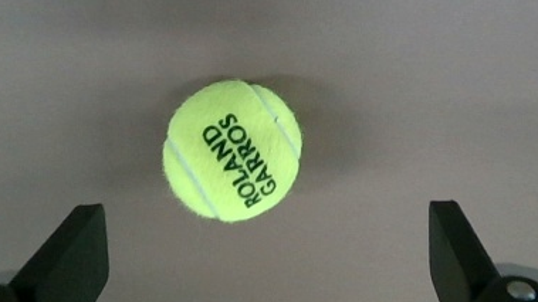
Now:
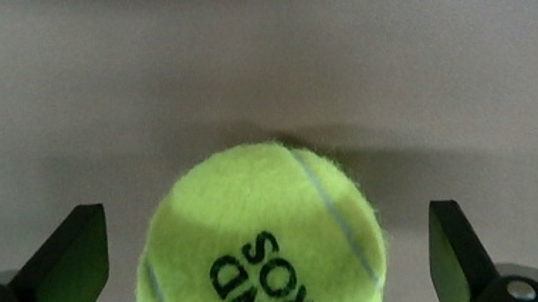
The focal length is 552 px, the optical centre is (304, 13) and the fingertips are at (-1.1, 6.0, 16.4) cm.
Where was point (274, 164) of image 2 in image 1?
[236, 86]
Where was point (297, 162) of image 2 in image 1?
[249, 86]
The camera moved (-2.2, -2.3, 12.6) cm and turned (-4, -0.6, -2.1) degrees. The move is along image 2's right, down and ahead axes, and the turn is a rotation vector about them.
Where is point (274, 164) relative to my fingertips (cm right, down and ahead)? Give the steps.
In image 1: (236, 86)
Lens distortion: small
With the camera's turn undone = (236, 86) rotated by (4, 0.6, 2.1) degrees = (240, 45)
Shift in y = 45 - 164 = -119 px
Pixels from centre = 45 - 13 = 32 px
Depth = (focal length * move down - pixels from centre * move ahead) / shift = (552 * (-2.3) - 32 * 12.6) / (-119) = (-1269.6 - 403.2) / (-119) = -1672.8 / (-119) = 14.1 cm
Right of the camera = (x - centre x) * depth / focal length = (274 - 304) * 14.1 / 552 = -0.8 cm
Down from the camera = (y - centre y) * depth / focal length = (164 - 13) * 14.1 / 552 = 3.9 cm
From the fingertips = (right, down, depth) - fingertips = (-0.8, 3.9, 14.1) - (-1.1, 6.0, 16.4) = (0.3, -2.1, -2.3) cm
Between the fingers? no
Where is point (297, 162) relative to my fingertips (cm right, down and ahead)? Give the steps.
In image 1: (249, 86)
Lens distortion: small
With the camera's turn undone = (249, 86) rotated by (4, 0.6, 2.1) degrees = (253, 45)
Shift in y = 45 - 162 = -117 px
Pixels from centre = 45 - 13 = 32 px
Depth = (focal length * move down - pixels from centre * move ahead) / shift = (552 * (-2.3) - 32 * 12.6) / (-117) = (-1269.6 - 403.2) / (-117) = -1672.8 / (-117) = 14.3 cm
Right of the camera = (x - centre x) * depth / focal length = (297 - 304) * 14.3 / 552 = -0.2 cm
Down from the camera = (y - centre y) * depth / focal length = (162 - 13) * 14.3 / 552 = 3.9 cm
From the fingertips = (right, down, depth) - fingertips = (-0.2, 3.9, 14.3) - (-1.1, 6.0, 16.4) = (0.9, -2.1, -2.1) cm
Between the fingers? no
